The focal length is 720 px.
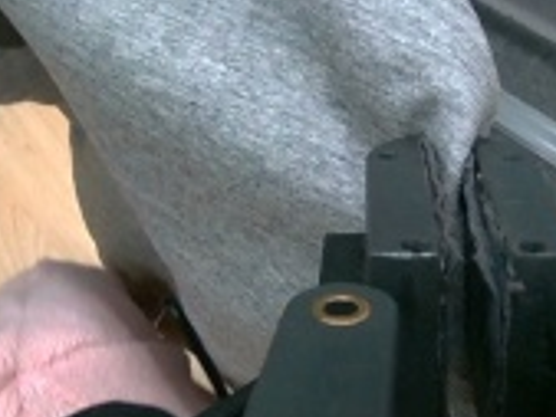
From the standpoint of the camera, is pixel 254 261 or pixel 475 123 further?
pixel 254 261

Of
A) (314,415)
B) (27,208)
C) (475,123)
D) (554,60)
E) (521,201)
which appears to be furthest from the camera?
(554,60)

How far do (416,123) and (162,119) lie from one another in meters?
0.043

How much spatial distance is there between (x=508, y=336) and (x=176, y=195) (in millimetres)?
73

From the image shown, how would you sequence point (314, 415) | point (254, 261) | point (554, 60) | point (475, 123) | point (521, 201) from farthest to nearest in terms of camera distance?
point (554, 60)
point (254, 261)
point (475, 123)
point (521, 201)
point (314, 415)

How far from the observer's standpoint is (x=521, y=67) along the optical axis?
53.96 inches

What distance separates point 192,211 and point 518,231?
6.8cm

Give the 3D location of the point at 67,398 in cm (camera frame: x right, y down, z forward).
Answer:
(-4.8, 4.4, 17.8)

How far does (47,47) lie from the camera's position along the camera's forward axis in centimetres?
13.4

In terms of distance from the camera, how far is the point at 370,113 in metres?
0.111

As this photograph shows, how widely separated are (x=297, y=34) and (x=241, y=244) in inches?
1.50

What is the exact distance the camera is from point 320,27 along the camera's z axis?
0.113m

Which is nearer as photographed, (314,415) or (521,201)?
(314,415)

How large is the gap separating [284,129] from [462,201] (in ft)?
0.105

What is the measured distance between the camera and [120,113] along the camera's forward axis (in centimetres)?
12.9

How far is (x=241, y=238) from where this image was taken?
0.128 metres

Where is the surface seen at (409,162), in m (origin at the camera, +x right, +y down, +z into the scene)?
(0.018, -0.006, 0.095)

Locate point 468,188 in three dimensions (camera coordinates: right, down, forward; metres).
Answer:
(0.026, -0.003, 0.096)

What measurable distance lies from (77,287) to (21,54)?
0.065m

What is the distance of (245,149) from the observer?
114 millimetres

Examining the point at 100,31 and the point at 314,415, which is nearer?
the point at 314,415

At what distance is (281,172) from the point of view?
0.113 meters

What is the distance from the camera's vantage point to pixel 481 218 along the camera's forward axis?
8.8 centimetres
